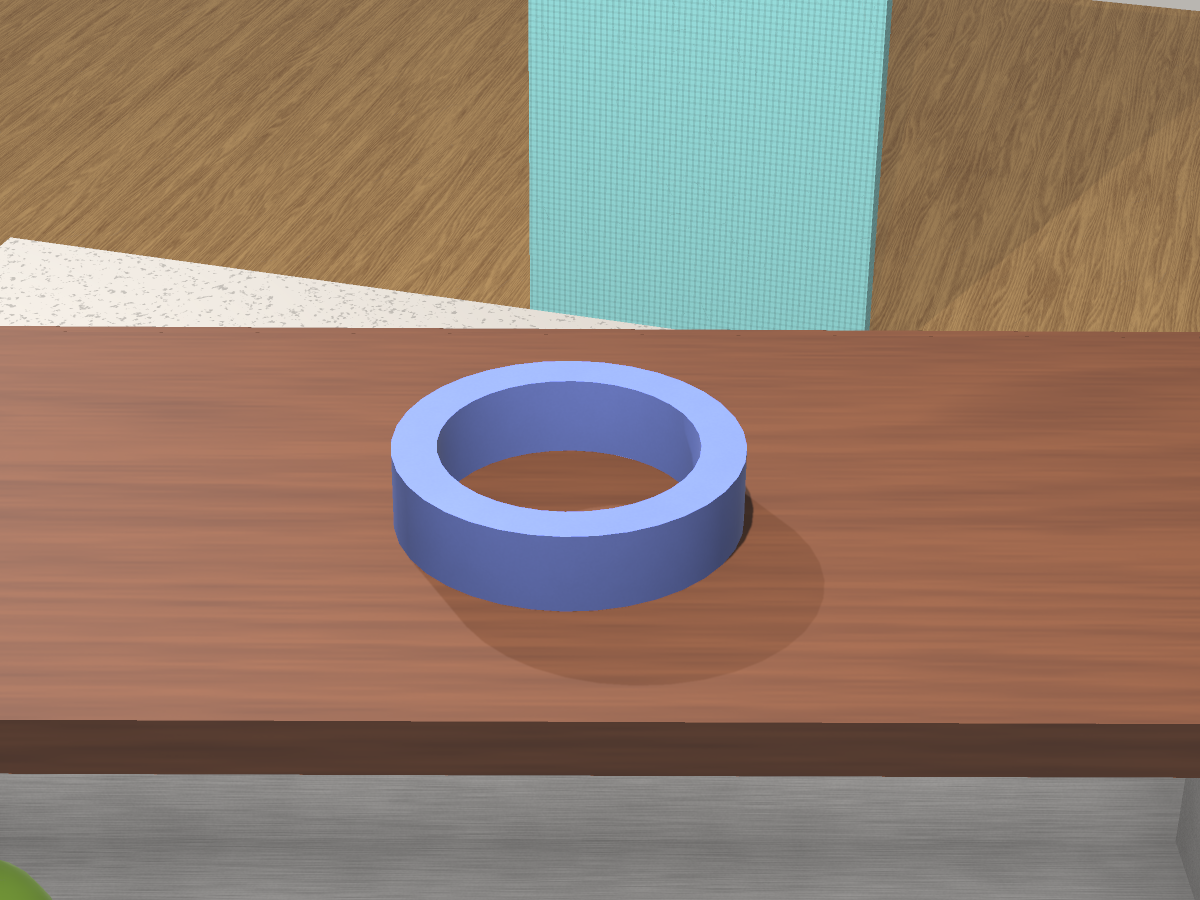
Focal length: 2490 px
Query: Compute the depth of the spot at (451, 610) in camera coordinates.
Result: about 68.3 cm
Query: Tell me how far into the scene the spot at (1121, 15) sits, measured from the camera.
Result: about 463.0 cm
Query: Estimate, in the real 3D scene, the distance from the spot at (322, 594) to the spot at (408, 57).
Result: about 380.0 cm
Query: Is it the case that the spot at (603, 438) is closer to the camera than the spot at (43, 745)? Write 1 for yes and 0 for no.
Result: 0
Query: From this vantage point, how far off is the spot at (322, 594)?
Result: about 68.9 cm
